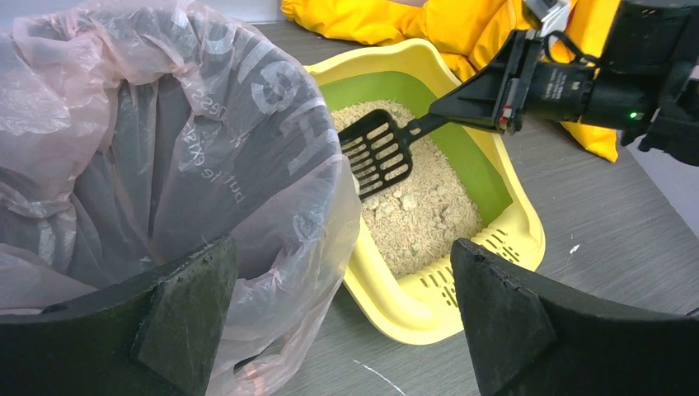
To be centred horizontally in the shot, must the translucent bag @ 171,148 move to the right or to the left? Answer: Right
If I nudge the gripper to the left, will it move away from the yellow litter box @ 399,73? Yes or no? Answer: Yes
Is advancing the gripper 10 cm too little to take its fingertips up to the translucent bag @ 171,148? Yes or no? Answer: Yes
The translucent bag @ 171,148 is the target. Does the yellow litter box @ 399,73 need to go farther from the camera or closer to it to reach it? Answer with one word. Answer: Closer
